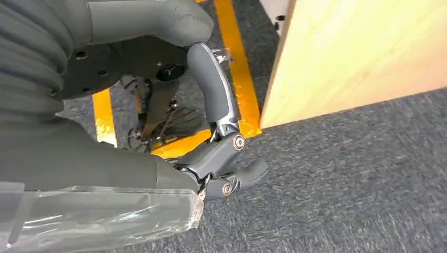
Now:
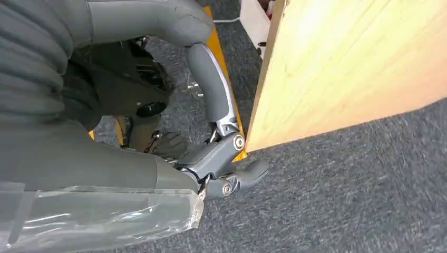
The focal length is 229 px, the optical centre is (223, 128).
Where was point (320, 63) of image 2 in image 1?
[346, 13]
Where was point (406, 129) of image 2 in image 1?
[429, 108]
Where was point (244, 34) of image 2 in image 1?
[261, 10]
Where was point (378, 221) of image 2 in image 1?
[394, 200]
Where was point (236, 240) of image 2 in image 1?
[249, 214]
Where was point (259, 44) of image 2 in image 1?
[277, 18]
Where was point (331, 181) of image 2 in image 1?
[347, 159]
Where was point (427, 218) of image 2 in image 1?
out of view
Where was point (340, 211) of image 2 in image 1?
[354, 189]
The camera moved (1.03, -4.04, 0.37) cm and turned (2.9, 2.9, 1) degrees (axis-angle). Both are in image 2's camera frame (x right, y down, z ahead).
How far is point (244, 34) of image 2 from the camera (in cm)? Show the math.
Same point in image 1: (261, 10)
Lens distortion: small
Corrected for the turn = (261, 10) rotated by (-2.9, -2.9, -1) degrees = (247, 25)
Shift in y = 25 - 34 = -9 px, too small to triangulate
Depth ≈ 84.7 cm
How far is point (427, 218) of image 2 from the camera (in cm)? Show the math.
Same point in image 1: out of view, so can't triangulate
Depth ≈ 67.0 cm
